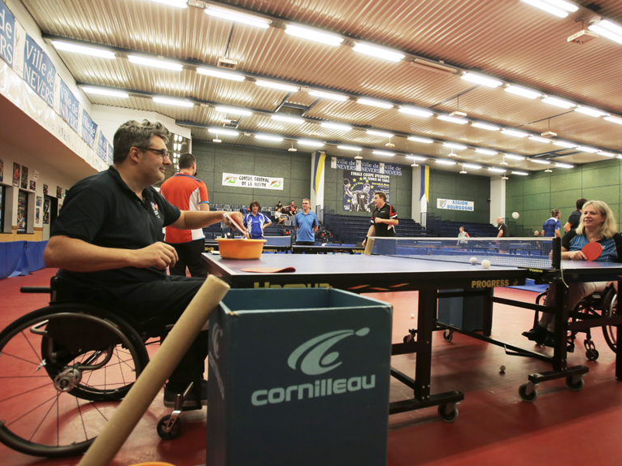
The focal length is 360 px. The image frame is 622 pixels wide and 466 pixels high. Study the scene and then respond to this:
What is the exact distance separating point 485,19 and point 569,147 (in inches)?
423

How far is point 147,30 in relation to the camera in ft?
24.2

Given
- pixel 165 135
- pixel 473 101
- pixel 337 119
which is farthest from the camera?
pixel 337 119

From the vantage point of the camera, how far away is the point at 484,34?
697cm

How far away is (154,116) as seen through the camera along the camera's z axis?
12.3 m

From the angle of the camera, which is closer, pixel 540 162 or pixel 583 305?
pixel 583 305

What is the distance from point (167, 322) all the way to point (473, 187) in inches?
850

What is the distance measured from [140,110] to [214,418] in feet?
43.4

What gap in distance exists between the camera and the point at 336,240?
15.7 m

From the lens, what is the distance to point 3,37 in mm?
4827

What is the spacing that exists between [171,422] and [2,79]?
5.40m

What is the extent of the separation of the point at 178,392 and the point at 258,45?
7725 mm

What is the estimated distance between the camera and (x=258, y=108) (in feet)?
38.2

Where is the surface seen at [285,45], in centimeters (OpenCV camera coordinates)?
(-52, -401, 777)

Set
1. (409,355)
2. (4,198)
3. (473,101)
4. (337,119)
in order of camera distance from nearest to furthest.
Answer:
1. (409,355)
2. (4,198)
3. (473,101)
4. (337,119)

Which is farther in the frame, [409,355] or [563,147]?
[563,147]

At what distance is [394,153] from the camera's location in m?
16.4

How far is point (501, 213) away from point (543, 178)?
2.87 meters

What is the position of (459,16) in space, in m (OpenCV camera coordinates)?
(2.73, -3.95, 6.44)

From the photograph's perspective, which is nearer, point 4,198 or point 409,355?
point 409,355

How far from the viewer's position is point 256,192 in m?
16.5

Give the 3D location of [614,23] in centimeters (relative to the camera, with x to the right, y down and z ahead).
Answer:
(523, -362, 594)

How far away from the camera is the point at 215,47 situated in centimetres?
793
